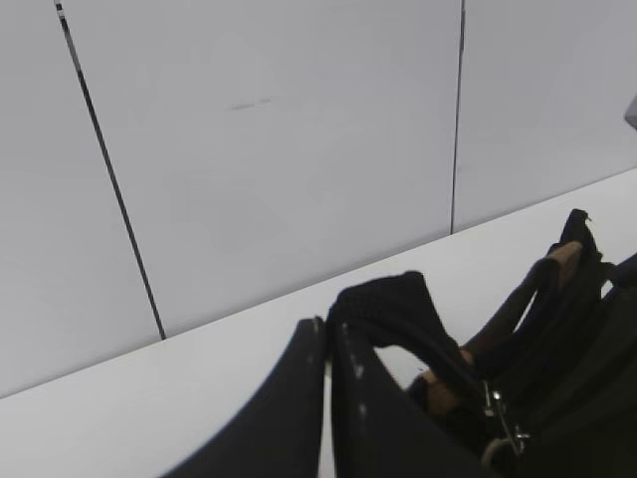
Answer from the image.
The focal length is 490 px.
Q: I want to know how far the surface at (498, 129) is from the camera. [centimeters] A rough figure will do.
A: The surface at (498, 129) appears at a camera distance of 61 cm.
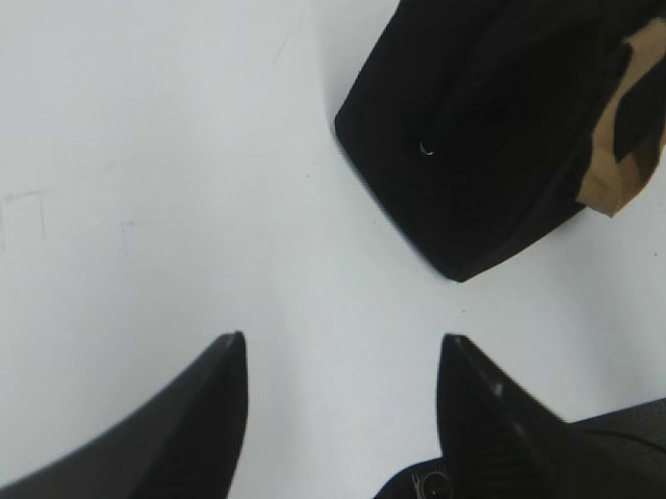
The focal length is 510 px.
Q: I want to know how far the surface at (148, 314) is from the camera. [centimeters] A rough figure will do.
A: The surface at (148, 314) appears at a camera distance of 34 cm.
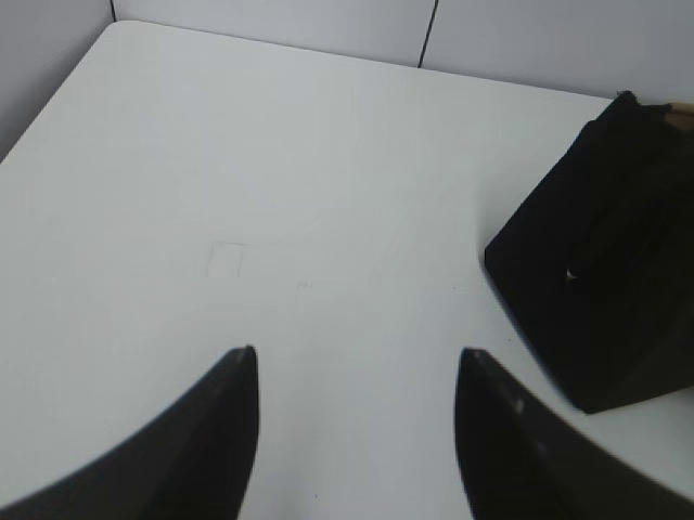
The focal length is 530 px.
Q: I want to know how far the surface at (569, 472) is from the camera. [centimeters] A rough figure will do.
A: The surface at (569, 472) appears at a camera distance of 7 cm.
